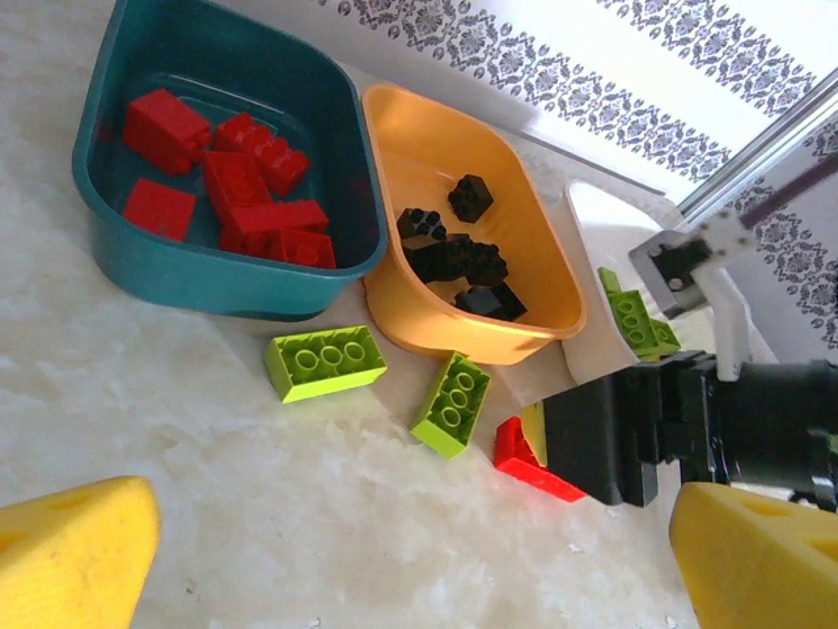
Shift the hand to face the teal tray @ (x=223, y=62): how much over and up or down?
Left: 148mm and up: 77mm
The gripper needs to line up with the lime green lego @ (x=318, y=363); what side-to-side move does that take?
Left: 54mm
fingertips to the teal tray @ (x=223, y=62), forward component along the approach axis only?
370mm
how far ahead along the gripper direction is the lime green lego @ (x=318, y=363)
183mm
